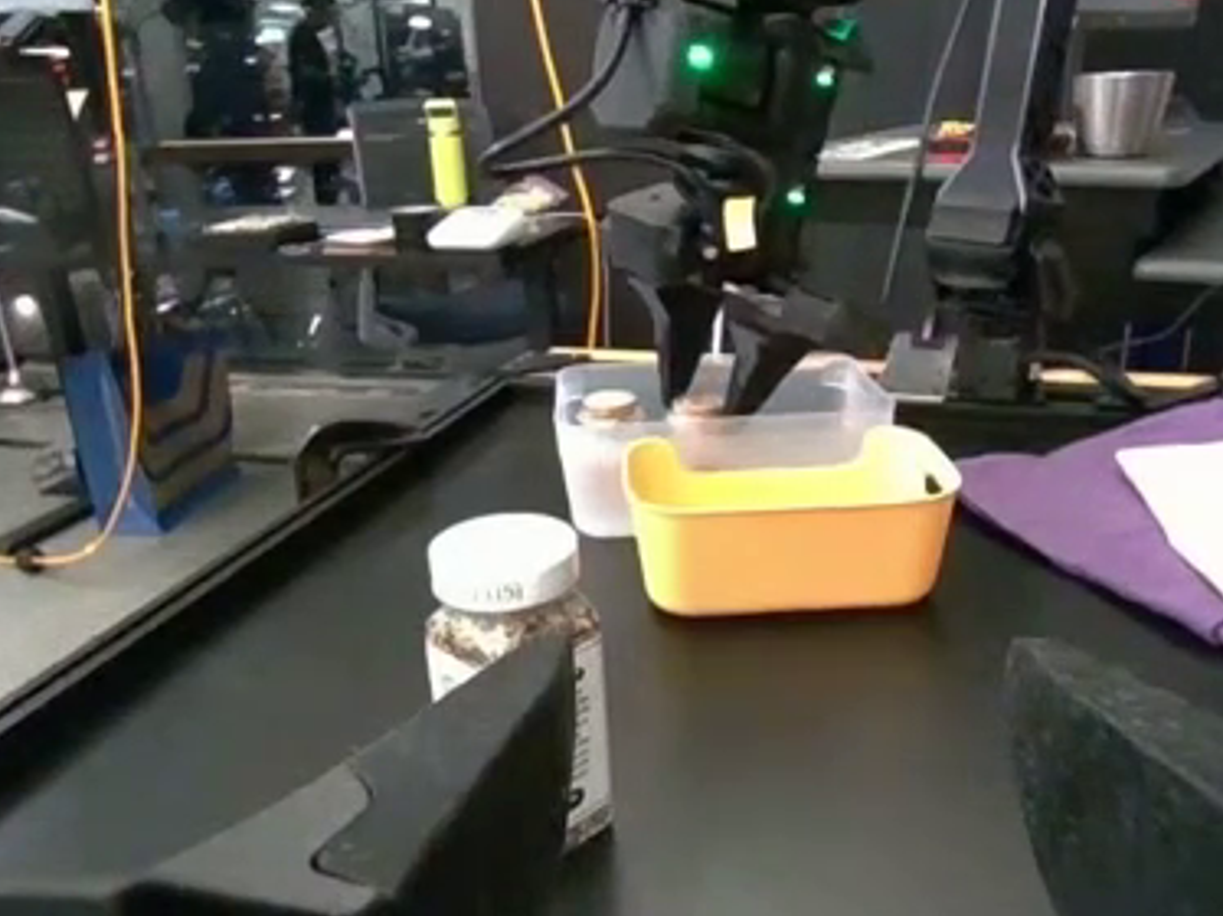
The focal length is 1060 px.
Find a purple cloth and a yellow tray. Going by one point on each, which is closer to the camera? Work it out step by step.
Purple cloth: pixel (1057, 502), depth ~ 59.4 cm
Yellow tray: pixel (766, 541), depth ~ 47.0 cm
Comparison: 47.0 < 59.4
Closer: yellow tray
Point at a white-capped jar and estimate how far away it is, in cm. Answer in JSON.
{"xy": [505, 557], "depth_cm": 31.5}
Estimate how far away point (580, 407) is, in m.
0.637
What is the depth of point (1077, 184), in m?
1.047
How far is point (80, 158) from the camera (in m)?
2.214
